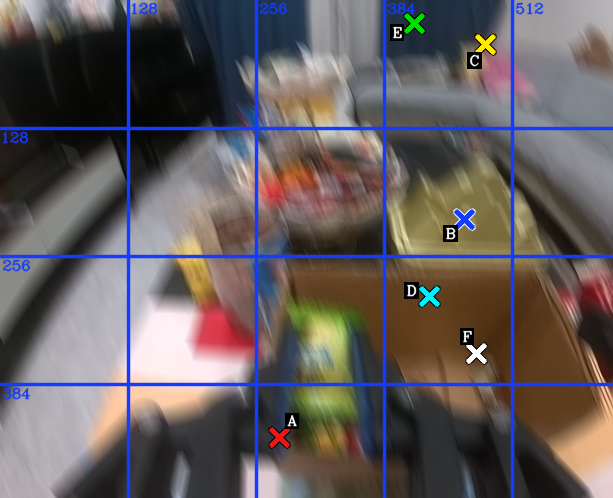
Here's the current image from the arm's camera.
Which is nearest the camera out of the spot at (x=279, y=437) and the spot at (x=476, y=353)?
spot at (x=279, y=437)
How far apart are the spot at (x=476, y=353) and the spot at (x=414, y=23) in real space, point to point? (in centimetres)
257.3
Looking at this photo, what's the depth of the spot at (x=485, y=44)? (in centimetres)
183.0
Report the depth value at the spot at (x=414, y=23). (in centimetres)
189.8
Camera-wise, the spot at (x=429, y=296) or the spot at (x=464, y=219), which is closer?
spot at (x=429, y=296)
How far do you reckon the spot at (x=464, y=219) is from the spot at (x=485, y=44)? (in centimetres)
255.8
